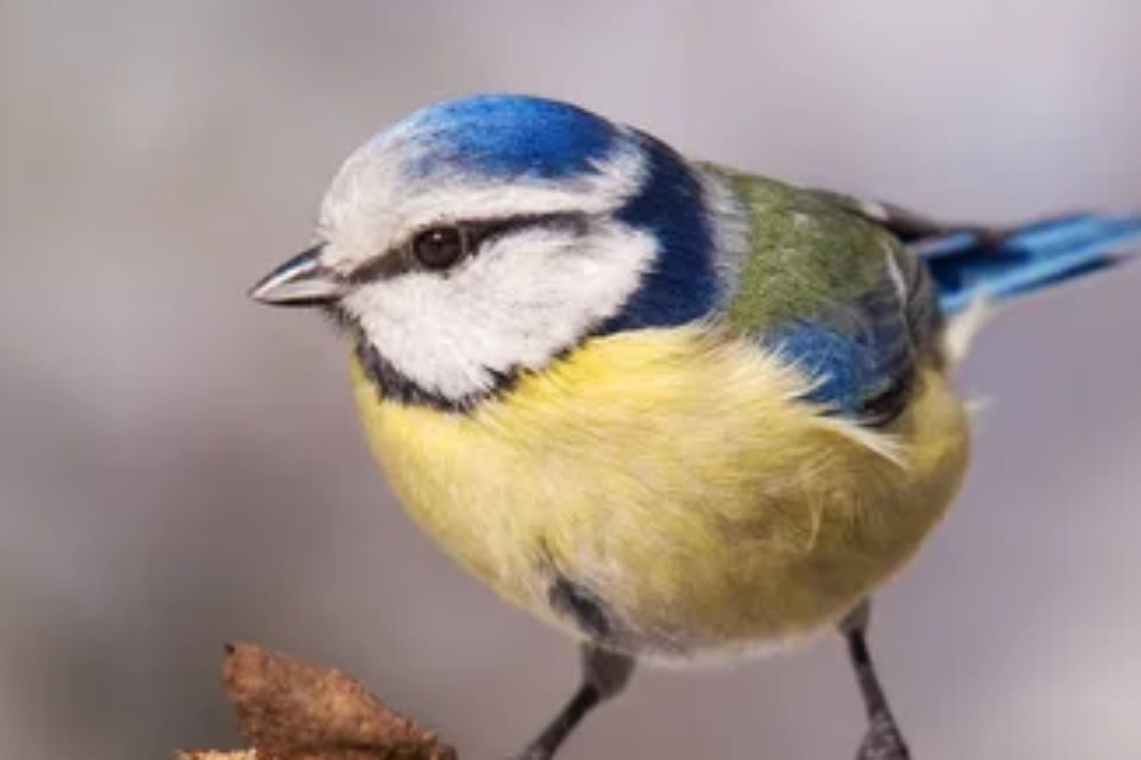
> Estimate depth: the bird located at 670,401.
~305mm.
